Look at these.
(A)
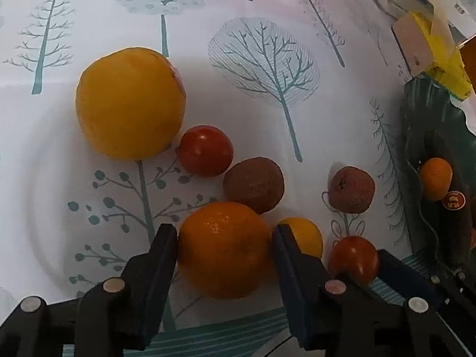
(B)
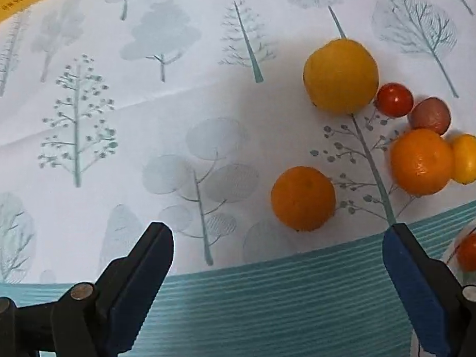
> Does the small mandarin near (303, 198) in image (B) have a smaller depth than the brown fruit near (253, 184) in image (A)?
no
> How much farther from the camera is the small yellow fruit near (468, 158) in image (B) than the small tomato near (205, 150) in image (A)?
5.5 cm
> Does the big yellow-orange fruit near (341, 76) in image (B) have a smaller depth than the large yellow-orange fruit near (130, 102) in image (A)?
no
